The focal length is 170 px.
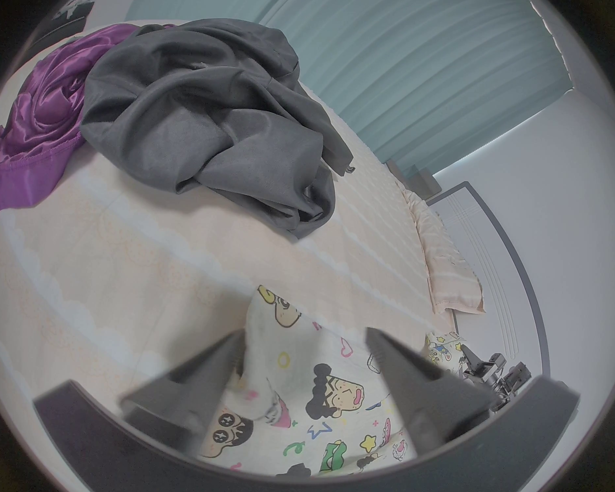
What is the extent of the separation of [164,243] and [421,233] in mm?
822

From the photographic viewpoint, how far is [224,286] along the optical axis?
4.57 inches

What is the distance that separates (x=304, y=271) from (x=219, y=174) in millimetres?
118

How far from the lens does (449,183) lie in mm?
1052

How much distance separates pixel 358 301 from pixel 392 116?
4.519ft

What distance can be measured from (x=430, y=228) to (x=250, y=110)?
2.718 ft

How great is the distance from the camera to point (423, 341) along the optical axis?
1.059 feet

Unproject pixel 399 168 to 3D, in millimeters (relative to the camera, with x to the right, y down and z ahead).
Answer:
(810, -684, 1314)

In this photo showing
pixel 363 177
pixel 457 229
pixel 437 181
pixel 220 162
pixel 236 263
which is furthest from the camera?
pixel 437 181

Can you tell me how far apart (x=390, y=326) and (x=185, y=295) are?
0.280 m

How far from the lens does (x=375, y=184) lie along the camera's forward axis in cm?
54.1

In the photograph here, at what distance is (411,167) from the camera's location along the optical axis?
1.298 m

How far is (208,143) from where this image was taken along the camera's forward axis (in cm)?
9.3

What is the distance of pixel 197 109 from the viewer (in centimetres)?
8.8

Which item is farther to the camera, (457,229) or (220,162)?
(457,229)

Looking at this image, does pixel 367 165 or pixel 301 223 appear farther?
pixel 367 165

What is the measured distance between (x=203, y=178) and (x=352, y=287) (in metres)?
0.201

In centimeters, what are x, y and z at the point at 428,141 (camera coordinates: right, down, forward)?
(98.0, -84.9, 105.9)

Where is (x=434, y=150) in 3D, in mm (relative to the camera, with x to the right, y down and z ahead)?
(1068, -805, 1101)

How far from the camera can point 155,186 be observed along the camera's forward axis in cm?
7.7

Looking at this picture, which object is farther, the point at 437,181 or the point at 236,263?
the point at 437,181

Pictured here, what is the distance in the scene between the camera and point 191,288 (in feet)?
0.328

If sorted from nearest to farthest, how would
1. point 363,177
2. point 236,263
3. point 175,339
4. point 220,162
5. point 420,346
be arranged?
point 175,339
point 220,162
point 236,263
point 420,346
point 363,177
